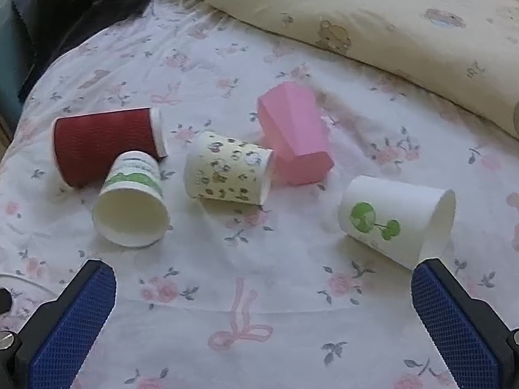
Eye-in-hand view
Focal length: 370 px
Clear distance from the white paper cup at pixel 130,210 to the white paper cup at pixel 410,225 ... 15.0 cm
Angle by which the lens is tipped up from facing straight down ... 40 deg
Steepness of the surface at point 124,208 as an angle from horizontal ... 76 deg
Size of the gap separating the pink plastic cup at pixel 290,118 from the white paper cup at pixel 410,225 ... 5.2 cm
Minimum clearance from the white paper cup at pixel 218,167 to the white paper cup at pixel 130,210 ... 2.2 cm
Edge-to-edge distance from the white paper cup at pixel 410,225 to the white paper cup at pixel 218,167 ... 6.8 cm
